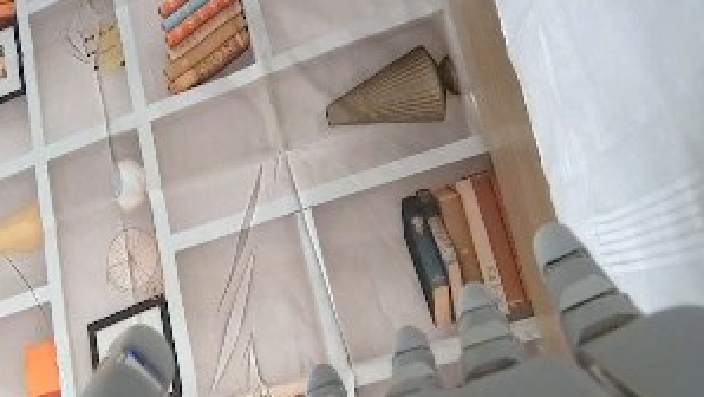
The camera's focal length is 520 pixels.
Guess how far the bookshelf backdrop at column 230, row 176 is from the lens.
About 55.4 cm

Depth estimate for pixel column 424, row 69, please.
About 55.9 cm

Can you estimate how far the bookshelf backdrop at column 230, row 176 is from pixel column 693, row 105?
About 43.3 cm

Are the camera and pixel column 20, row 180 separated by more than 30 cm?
Yes

